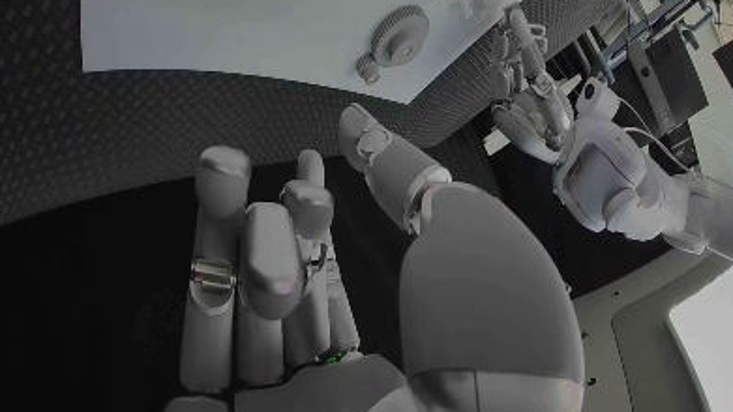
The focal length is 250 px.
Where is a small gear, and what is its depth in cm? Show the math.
Location: (402, 34)
Endpoints: (400, 8), (400, 64)
Apparent size = 64 - 8 = 56 px
Real size ≈ 4.4 cm
Distance = focal length · real size / apparent size = 250 · 4.4 / 56 = 19.6 cm
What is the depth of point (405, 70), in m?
0.30
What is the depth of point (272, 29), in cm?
15.1
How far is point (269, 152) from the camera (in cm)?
29.1
